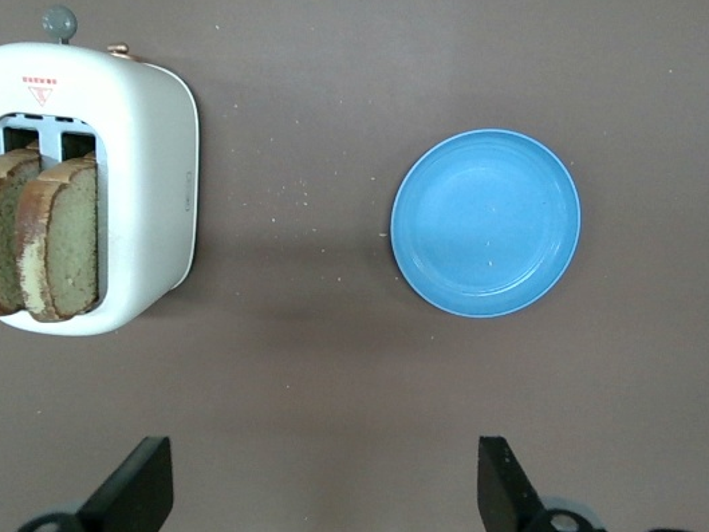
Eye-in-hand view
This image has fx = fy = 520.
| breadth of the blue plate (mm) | 197 |
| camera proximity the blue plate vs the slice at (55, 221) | slice |
